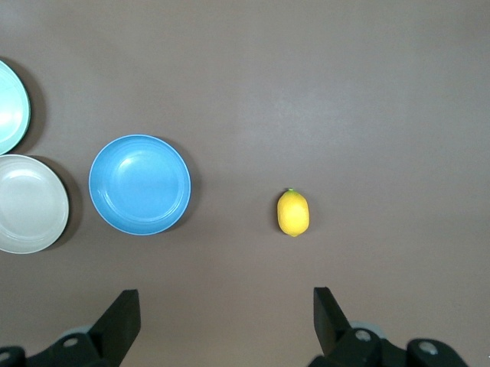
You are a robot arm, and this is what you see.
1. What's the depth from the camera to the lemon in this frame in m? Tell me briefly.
Around 0.540 metres.
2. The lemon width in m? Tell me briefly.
Around 0.061 metres across.
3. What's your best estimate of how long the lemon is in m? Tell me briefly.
It comes to about 0.089 metres.
